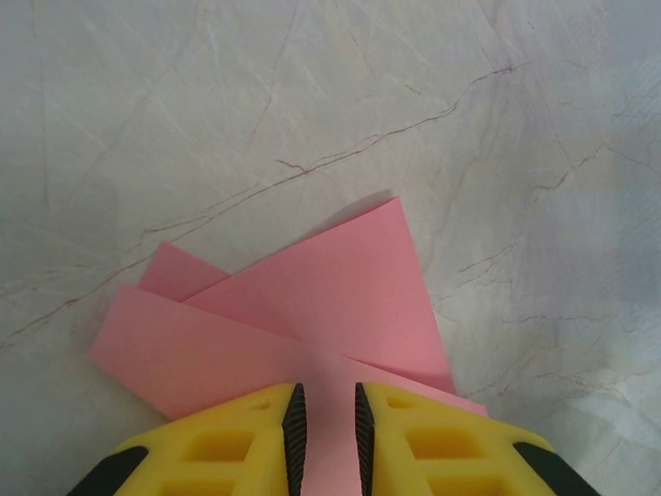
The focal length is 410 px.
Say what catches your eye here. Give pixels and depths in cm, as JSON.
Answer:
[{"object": "table", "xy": [207, 124], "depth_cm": 8.1}]

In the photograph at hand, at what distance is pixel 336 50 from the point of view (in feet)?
0.32

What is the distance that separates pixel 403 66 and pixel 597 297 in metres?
0.15

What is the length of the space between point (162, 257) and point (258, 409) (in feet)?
0.11

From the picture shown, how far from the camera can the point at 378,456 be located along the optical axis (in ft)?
0.21

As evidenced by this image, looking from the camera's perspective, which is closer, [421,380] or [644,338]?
[421,380]

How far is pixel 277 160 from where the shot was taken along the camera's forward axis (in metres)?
0.09

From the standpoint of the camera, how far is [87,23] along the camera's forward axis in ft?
0.23

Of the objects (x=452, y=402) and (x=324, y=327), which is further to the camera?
(x=452, y=402)

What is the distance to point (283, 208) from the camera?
0.301 feet

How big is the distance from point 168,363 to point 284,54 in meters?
0.07

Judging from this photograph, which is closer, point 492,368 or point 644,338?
point 492,368

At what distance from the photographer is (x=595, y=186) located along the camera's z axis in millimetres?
186

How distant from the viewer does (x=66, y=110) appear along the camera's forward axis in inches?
2.65

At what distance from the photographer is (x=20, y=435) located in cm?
6.5

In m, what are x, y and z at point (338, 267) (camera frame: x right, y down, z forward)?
(0.003, 0.004, 0.100)

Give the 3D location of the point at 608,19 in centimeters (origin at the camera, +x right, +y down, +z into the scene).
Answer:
(13.3, -10.8, 18.8)

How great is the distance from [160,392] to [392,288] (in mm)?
63
